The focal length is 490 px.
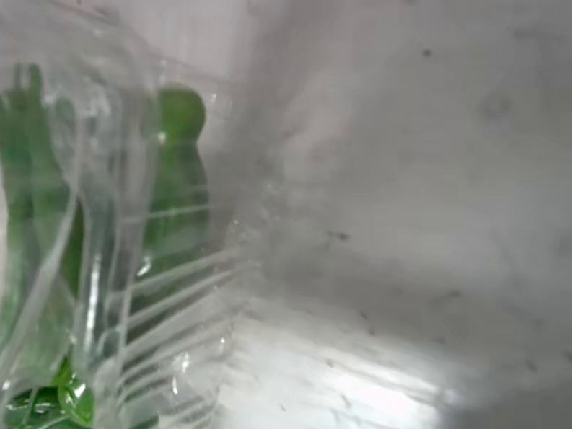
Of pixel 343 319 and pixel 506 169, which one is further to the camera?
pixel 343 319

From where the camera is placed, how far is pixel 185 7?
0.124 meters

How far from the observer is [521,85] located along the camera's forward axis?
0.298 feet

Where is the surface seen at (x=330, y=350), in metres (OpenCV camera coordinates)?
(0.009, 0.030, 0.119)

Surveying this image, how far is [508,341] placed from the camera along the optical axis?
9.8 cm

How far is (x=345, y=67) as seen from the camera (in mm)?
105

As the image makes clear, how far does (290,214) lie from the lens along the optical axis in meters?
0.118

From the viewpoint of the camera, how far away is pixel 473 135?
0.096m

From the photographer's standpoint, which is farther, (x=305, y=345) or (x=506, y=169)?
(x=305, y=345)

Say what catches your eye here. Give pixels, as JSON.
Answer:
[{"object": "peppers", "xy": [37, 230]}]

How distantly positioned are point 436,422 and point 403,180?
0.155ft

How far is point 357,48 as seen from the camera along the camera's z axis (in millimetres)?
103

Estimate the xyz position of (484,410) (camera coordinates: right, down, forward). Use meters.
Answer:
(0.037, 0.036, 0.102)

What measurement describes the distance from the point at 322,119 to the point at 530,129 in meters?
0.037

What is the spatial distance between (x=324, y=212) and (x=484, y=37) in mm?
42

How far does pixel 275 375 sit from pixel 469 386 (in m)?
0.047

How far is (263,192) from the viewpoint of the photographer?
121mm
